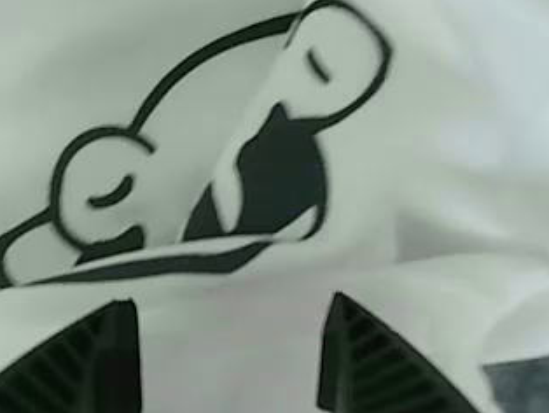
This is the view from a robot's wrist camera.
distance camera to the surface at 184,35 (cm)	16.6
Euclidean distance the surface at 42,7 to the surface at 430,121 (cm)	8.3
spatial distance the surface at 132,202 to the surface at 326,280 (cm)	4.6
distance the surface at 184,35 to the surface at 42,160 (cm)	4.0
